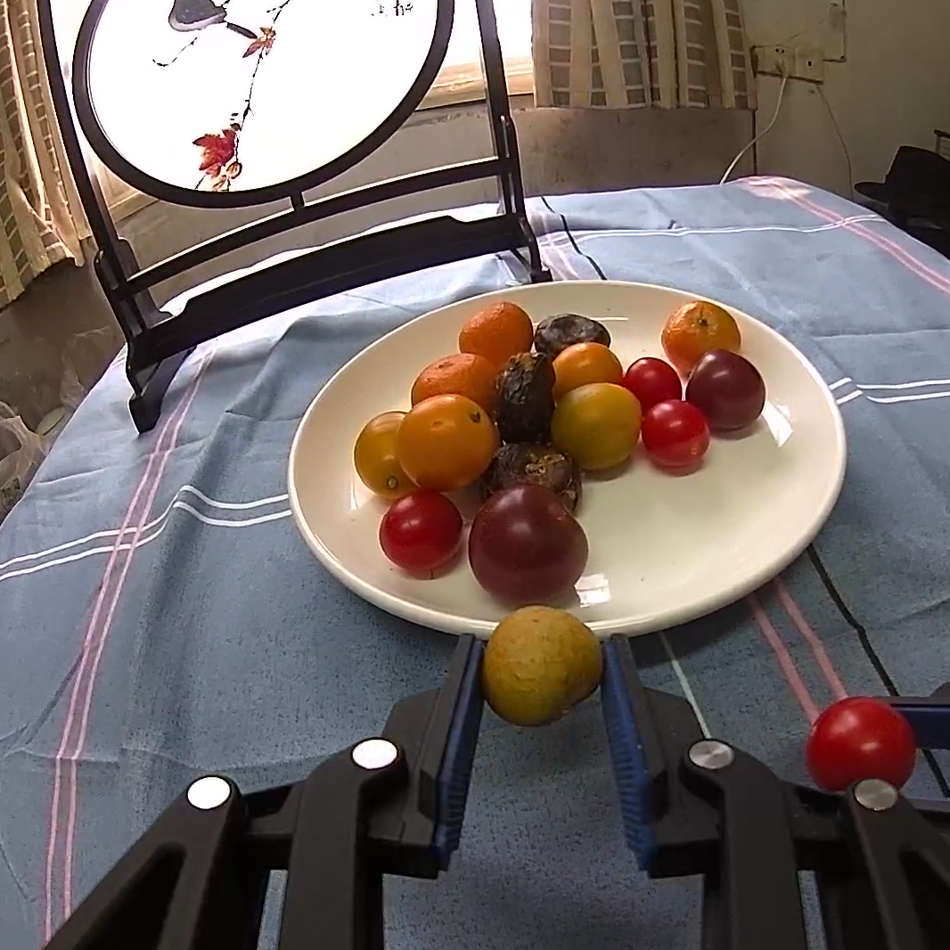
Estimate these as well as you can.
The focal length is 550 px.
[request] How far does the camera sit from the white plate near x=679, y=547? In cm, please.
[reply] 21.1 cm
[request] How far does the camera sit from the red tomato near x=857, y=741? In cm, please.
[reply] 10.9 cm
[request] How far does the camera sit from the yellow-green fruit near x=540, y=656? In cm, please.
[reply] 10.7 cm
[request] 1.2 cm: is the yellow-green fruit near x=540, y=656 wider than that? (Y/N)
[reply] Y
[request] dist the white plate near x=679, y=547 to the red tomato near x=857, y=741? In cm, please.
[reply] 11.2 cm
